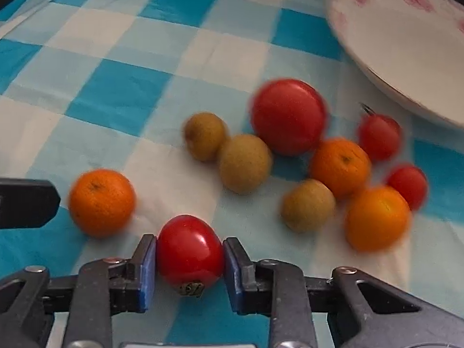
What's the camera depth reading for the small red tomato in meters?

roughly 0.13 m

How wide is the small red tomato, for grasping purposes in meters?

roughly 0.03 m

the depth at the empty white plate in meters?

roughly 0.23 m

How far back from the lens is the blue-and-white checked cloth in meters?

roughly 0.23 m

